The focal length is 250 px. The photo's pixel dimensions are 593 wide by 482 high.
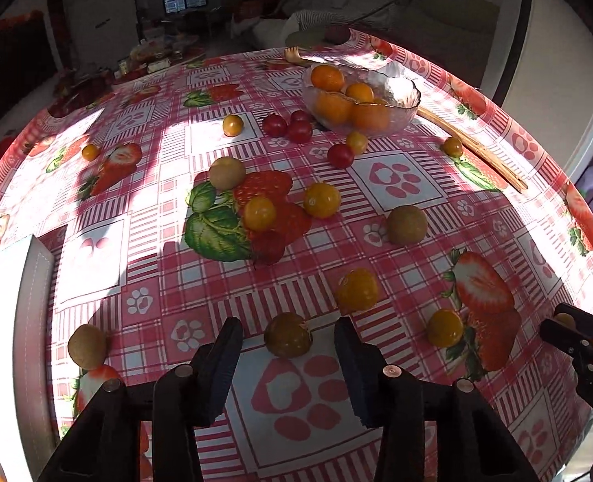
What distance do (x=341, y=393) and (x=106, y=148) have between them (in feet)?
1.160

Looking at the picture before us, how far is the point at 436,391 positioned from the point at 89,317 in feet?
0.633

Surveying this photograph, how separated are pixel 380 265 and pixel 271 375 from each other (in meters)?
0.089

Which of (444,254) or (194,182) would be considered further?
(194,182)

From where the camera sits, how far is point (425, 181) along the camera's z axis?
19.5cm

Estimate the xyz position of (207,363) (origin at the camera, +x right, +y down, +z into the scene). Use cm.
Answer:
(-3.1, 4.3, 7.8)

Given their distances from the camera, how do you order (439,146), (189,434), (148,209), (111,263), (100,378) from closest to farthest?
(189,434)
(100,378)
(111,263)
(148,209)
(439,146)

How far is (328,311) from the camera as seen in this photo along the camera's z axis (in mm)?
130

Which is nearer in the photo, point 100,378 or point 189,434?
point 189,434

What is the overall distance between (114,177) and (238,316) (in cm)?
19.7

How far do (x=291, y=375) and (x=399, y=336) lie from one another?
6.2 centimetres

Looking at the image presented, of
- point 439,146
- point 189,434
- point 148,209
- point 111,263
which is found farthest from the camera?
point 439,146

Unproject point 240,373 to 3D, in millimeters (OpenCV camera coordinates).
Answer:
(-27, 65, 109)

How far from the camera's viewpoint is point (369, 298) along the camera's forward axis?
117mm

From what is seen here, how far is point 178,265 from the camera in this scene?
0.144 metres

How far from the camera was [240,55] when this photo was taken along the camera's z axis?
44.1cm

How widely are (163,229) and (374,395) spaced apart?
16.2 cm

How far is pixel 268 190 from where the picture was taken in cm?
18.2

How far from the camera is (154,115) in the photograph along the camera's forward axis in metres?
0.274

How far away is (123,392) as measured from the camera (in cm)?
5.7

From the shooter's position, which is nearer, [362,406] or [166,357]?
[362,406]

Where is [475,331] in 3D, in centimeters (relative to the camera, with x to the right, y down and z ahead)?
(11.2, 5.4, 12.0)

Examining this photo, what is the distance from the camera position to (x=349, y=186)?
0.610ft
